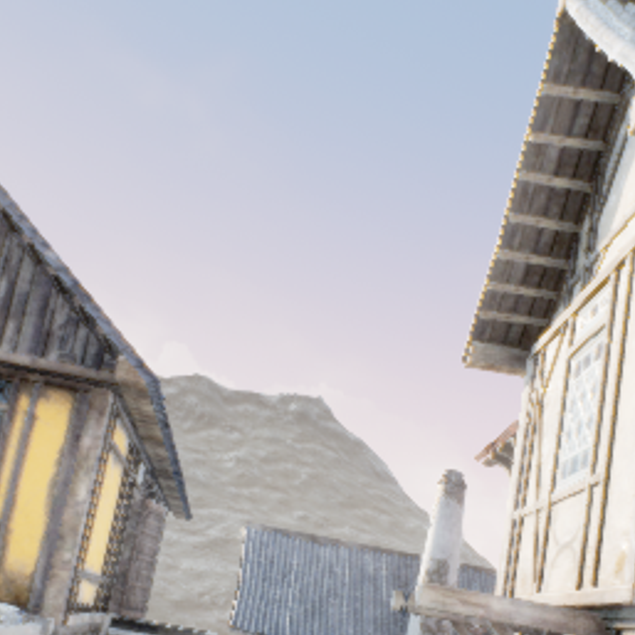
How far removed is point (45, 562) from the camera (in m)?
8.90

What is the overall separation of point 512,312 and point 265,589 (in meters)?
13.4

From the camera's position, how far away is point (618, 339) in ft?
21.2

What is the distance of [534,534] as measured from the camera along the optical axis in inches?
291

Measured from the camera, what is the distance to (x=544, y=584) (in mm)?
6840

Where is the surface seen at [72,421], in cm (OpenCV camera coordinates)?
(-300, 131, 955)

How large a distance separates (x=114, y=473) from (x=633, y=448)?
24.9 feet

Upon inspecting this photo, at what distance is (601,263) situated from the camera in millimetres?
8244

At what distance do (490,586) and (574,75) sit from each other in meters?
16.8

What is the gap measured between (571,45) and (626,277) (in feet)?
10.5

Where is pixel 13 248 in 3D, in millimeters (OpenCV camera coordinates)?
(-3734, -755, 10031)

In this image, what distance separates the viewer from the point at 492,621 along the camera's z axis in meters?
5.76

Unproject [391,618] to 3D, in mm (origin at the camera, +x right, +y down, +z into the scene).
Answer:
(2028, 8180, 20251)

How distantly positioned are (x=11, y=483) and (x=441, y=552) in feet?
42.7

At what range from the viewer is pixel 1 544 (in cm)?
891

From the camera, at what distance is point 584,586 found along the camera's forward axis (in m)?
5.91

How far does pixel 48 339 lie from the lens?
31.7 feet
